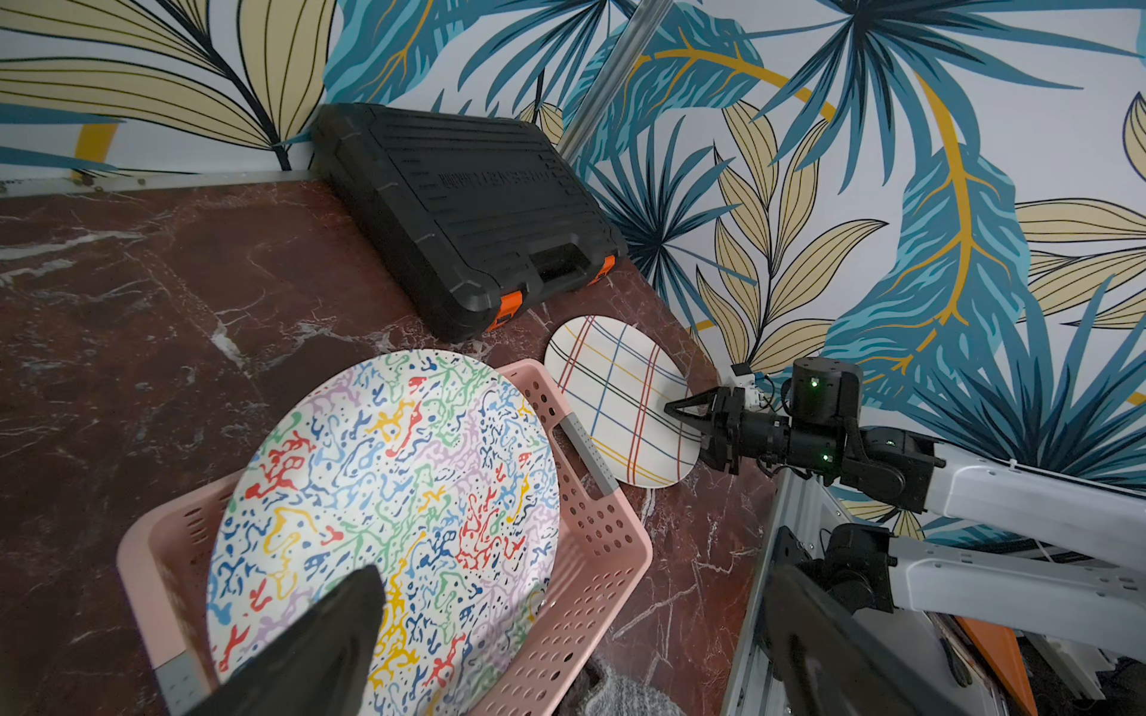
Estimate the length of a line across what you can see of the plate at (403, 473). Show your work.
Physical size ≈ 25.0 cm
Edge pixels: (235, 492), (552, 568)
Apparent size = √((552 - 235)² + (568 - 492)²) = 326 px
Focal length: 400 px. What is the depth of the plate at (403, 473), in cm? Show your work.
Distance from the camera = focal length · physical size / apparent size = 400 · 25.0 / 326 = 30.7 cm
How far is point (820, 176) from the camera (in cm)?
62.9
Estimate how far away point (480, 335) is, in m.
0.488
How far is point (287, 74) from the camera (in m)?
0.397
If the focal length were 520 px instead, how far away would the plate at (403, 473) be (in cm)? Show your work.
Distance from the camera = focal length · physical size / apparent size = 520 · 25.0 / 326 = 39.9 cm
